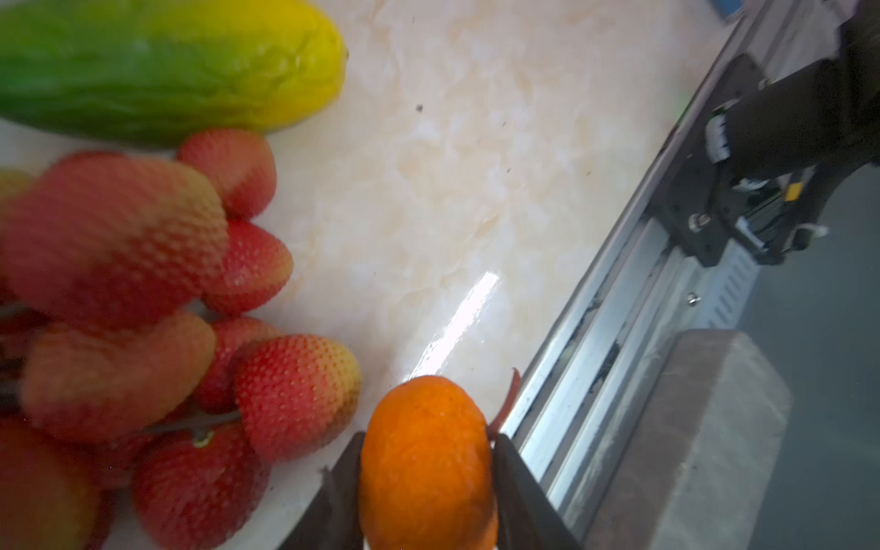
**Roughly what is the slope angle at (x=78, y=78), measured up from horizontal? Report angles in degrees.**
28

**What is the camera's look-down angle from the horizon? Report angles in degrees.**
69

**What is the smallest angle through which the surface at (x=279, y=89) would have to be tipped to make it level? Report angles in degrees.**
46

